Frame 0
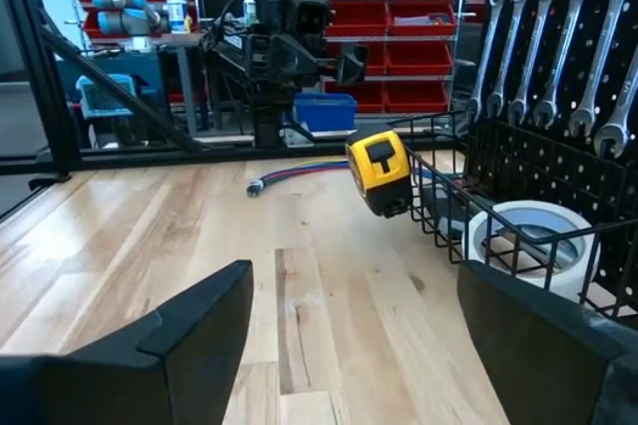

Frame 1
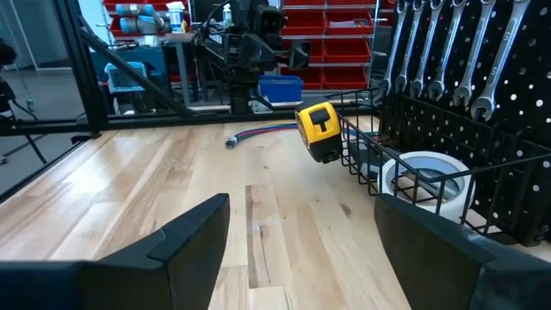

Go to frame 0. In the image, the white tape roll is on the right.
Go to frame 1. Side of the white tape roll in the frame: right.
